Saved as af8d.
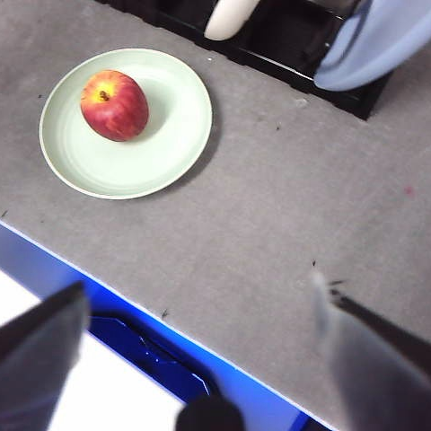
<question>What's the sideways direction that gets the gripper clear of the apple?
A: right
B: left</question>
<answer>A</answer>
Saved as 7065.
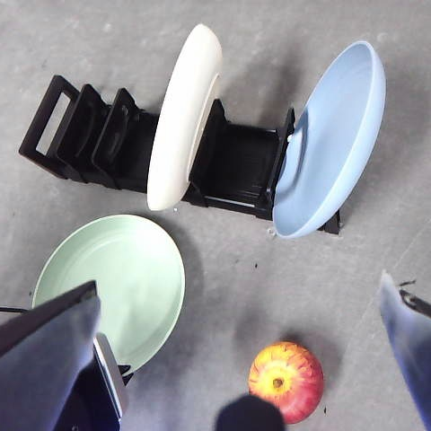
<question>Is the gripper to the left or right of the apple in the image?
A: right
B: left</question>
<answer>B</answer>
